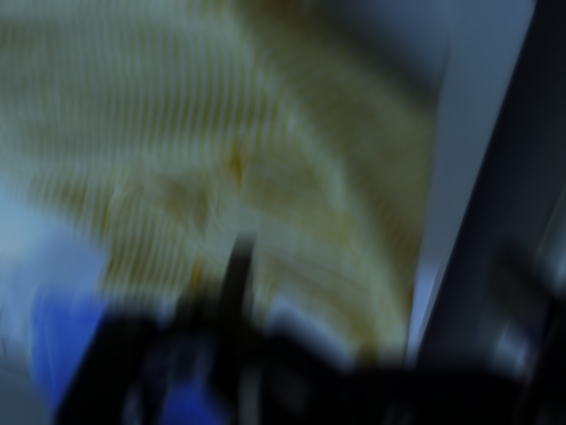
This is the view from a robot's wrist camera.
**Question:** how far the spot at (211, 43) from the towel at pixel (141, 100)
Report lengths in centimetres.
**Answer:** That's roughly 7cm.

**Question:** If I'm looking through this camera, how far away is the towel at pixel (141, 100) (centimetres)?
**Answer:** Maybe 31cm.

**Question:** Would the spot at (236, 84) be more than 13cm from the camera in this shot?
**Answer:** Yes.

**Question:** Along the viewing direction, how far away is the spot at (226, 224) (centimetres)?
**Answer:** Depth: 31cm.

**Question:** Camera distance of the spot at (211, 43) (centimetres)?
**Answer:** The spot at (211, 43) sits about 28cm away.

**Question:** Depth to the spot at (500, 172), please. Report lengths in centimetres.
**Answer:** I'd estimate 32cm.

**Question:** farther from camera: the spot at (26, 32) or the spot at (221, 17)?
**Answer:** The spot at (26, 32) is the more distant one.

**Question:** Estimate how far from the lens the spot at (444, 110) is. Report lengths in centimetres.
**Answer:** Somewhere near 28cm.

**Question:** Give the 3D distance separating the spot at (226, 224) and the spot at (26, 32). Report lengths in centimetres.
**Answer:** Roughly 20cm.

